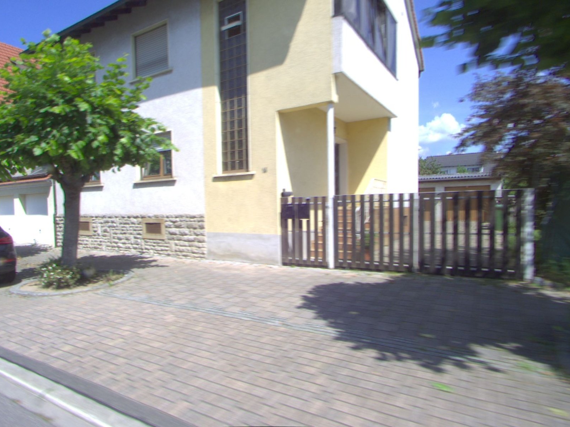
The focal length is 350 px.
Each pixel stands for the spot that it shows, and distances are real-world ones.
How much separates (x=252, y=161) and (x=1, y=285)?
614 centimetres

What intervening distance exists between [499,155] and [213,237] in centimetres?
661

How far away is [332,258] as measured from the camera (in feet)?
25.6

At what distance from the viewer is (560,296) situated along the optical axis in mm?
5453

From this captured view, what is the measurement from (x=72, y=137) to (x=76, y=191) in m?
1.70

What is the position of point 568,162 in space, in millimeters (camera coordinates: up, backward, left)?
(726, -5418, -4158)

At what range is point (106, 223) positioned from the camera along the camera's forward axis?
38.5ft

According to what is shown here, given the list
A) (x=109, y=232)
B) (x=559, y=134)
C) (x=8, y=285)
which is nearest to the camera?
(x=559, y=134)

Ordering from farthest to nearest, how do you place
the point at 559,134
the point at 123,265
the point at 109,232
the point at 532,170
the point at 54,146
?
1. the point at 109,232
2. the point at 123,265
3. the point at 532,170
4. the point at 54,146
5. the point at 559,134

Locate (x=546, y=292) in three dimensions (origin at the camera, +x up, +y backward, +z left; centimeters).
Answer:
(-119, -569, -407)

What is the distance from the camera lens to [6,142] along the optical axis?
6.40m

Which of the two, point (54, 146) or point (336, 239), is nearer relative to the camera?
point (54, 146)

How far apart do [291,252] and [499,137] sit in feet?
15.9

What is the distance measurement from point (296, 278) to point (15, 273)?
6.27m

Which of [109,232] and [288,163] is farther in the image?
[109,232]

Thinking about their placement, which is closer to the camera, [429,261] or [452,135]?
[452,135]

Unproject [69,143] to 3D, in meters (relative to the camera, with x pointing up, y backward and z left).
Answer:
(1.17, -5.89, 3.74)

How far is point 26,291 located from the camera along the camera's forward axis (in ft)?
20.5

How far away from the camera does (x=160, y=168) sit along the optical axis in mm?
11161

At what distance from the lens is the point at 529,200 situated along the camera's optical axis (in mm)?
6213

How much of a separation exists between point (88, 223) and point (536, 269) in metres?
13.3

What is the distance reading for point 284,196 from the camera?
8476 millimetres

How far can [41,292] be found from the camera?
6206mm
